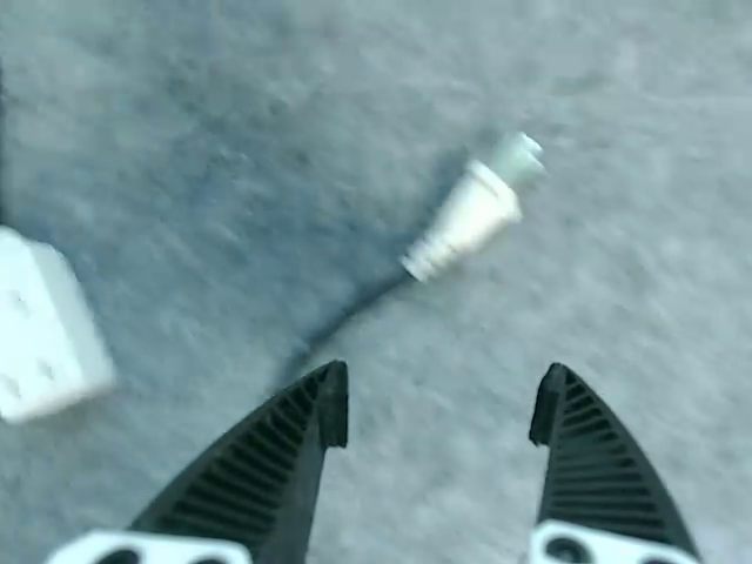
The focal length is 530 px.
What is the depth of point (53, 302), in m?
0.169
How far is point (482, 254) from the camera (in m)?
0.176
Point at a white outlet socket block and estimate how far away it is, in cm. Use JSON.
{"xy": [41, 323], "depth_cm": 16.7}
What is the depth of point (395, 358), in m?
0.175
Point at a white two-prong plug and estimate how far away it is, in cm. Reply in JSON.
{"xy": [476, 212], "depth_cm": 16.6}
